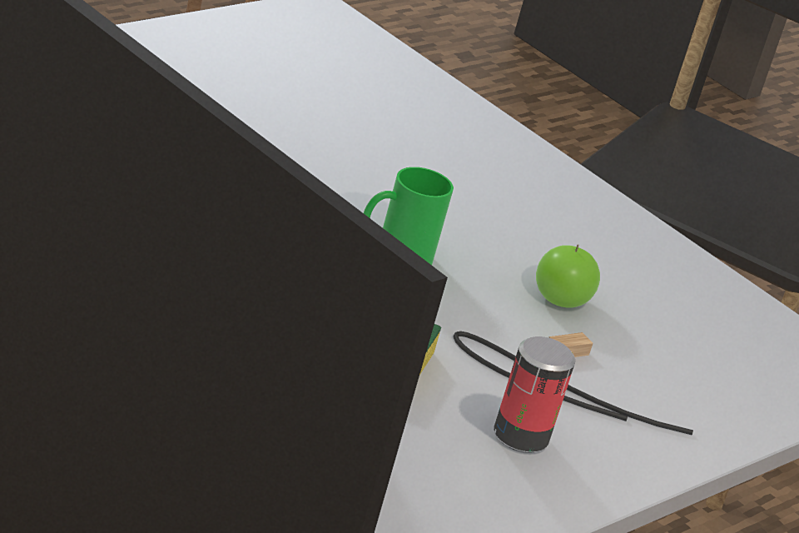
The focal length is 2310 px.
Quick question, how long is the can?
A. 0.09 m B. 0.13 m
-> B
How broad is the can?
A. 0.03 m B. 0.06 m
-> B
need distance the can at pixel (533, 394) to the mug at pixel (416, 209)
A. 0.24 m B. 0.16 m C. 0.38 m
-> C
